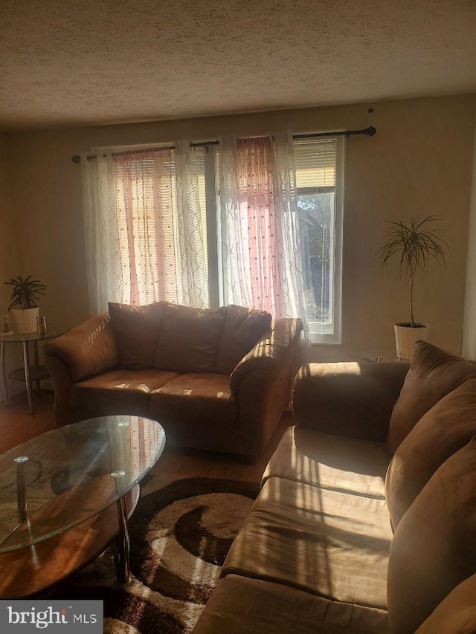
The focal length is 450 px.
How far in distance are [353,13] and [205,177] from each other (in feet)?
6.50

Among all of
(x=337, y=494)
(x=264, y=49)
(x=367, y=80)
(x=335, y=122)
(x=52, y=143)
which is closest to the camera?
(x=337, y=494)

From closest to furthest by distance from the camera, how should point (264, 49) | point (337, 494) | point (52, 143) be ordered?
point (337, 494) < point (264, 49) < point (52, 143)

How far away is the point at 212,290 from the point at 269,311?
0.55 m

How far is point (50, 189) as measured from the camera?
4238mm

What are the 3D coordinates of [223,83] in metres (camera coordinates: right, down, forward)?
(-0.09, -1.52, 2.92)

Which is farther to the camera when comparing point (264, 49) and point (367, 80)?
point (367, 80)

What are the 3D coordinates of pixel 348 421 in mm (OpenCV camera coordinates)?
(538, 511, 2191)

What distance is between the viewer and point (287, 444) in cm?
214

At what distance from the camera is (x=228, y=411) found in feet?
9.40

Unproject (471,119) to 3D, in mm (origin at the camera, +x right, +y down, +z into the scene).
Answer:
(1692, -1431, 3252)

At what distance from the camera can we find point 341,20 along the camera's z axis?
2.08 metres

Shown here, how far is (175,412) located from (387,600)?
2011 mm

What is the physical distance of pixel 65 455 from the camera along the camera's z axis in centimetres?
220

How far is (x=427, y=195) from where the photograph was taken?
3.42 metres

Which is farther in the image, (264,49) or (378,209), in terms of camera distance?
(378,209)

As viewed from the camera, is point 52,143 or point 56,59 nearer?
point 56,59

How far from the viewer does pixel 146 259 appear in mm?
3998

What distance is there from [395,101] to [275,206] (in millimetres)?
1169

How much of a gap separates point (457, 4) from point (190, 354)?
264cm

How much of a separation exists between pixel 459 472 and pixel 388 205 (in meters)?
2.76

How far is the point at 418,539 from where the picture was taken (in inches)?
43.3

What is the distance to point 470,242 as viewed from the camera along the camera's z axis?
3.29 meters
